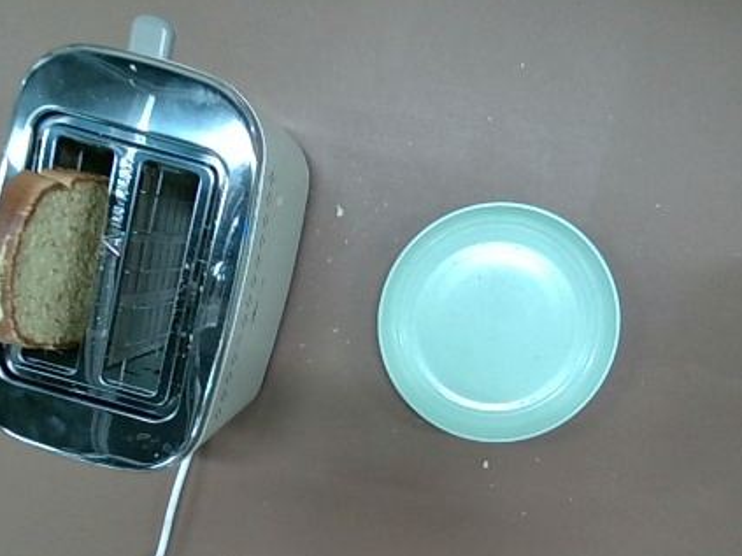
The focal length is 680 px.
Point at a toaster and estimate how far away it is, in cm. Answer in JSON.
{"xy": [234, 249], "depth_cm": 40.2}
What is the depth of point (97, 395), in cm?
42.0
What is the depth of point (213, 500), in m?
0.62
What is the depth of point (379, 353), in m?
0.59
